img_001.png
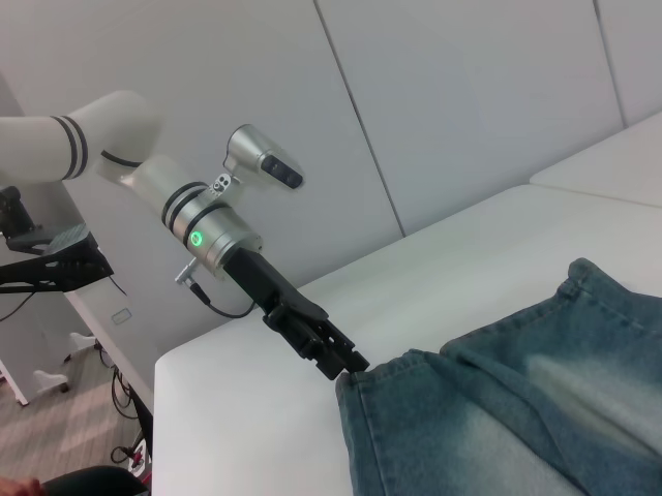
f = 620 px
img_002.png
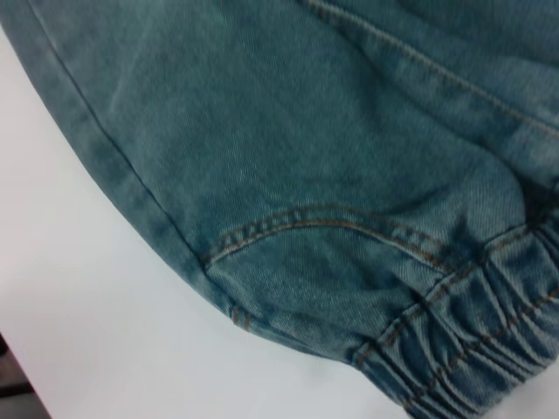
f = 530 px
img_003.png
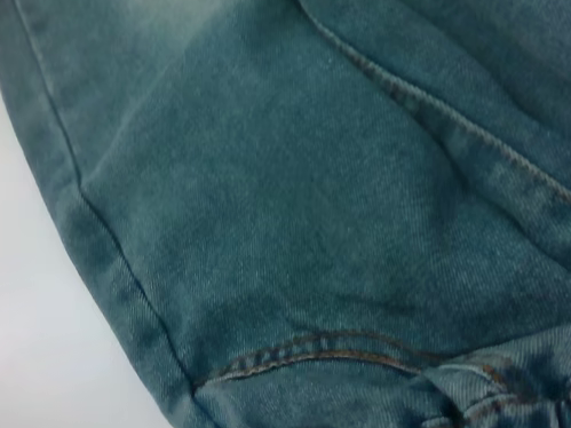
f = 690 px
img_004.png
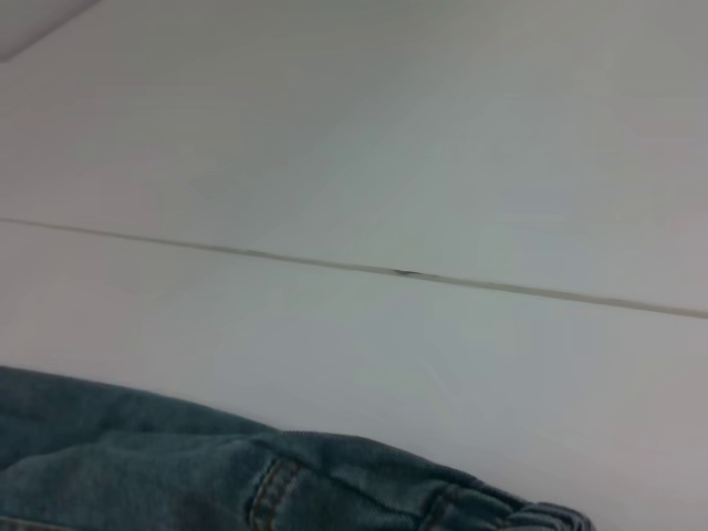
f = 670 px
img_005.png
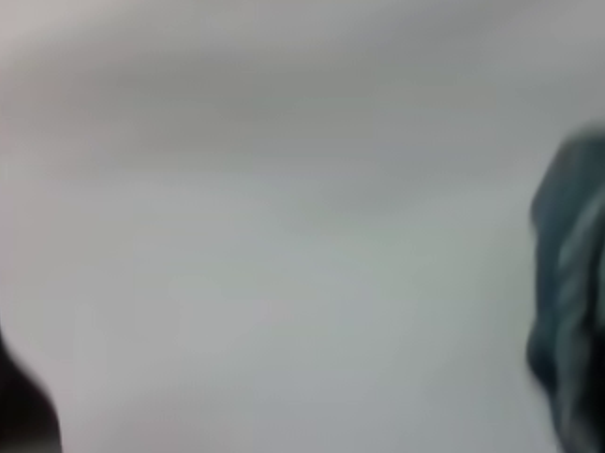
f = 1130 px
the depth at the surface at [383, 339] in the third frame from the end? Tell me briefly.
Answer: Looks like 231 mm.
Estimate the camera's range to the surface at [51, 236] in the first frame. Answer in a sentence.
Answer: Its depth is about 1795 mm.
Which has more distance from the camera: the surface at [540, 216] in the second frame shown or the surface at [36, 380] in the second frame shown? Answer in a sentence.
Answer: The surface at [36, 380] in the second frame shown sits farther back.
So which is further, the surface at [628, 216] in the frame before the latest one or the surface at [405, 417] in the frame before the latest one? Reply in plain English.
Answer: Looks like the surface at [628, 216] in the frame before the latest one.
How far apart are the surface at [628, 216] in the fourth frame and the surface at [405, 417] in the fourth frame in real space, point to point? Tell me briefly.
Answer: Roughly 182 mm.
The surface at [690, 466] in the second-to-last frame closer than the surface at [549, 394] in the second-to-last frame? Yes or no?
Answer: Yes
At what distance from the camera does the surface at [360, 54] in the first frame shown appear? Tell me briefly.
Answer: Close to 857 mm.
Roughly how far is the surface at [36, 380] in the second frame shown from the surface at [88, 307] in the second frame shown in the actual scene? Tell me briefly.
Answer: roughly 51 mm
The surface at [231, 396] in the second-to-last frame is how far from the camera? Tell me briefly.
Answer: Around 357 mm.
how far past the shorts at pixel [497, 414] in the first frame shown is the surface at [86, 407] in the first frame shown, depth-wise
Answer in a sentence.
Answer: The gap is 2255 mm.
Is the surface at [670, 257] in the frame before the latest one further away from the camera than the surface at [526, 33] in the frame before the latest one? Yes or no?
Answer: No
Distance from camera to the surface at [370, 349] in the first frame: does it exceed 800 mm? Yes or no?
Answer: No
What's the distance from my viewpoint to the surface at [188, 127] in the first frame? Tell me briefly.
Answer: Roughly 821 mm from the viewpoint.
